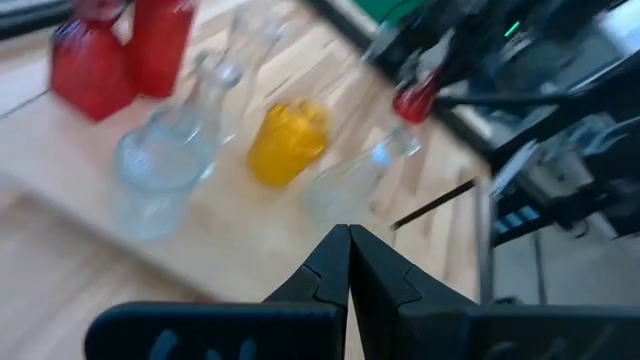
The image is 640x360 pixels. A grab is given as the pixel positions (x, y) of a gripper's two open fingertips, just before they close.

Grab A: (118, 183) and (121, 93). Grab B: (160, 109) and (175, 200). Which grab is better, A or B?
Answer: B

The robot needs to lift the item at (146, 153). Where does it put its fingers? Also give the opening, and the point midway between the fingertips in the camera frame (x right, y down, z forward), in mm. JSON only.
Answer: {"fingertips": [[93, 150], [233, 158]], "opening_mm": 89, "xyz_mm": [-105, -19, 225]}

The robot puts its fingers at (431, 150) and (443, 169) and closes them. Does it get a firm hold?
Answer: No

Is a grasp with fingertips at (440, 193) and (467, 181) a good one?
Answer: Yes

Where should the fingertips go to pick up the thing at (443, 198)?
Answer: [[451, 181], [465, 200]]

